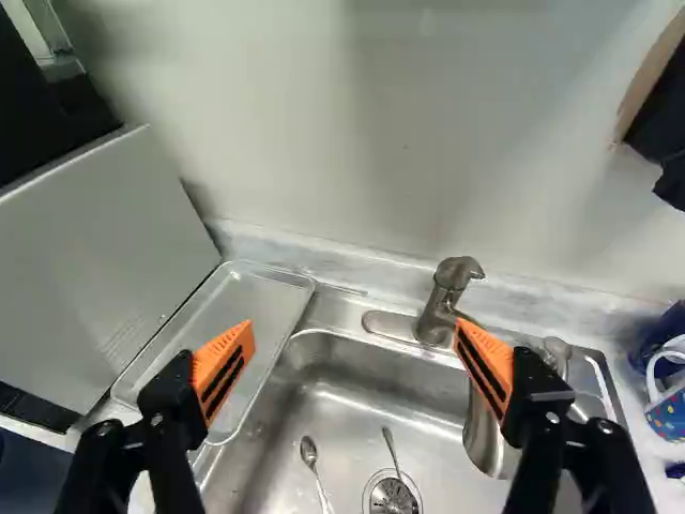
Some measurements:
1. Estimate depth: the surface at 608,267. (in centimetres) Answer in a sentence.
The surface at 608,267 lies at roughly 40.7 centimetres from the camera.
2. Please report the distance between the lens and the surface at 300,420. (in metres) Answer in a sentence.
Seen from the camera, the surface at 300,420 lies at a depth of 0.567 metres.
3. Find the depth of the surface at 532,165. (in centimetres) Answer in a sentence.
In this image, the depth of the surface at 532,165 is roughly 33.7 centimetres.
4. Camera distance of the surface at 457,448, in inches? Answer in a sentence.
The range from the camera to the surface at 457,448 is 21.1 inches.
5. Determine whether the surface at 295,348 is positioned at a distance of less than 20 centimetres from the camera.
Nope.
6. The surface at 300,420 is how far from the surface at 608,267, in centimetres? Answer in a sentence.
Measured in 3D, the distance from the surface at 608,267 to the surface at 300,420 is 65.2 centimetres.
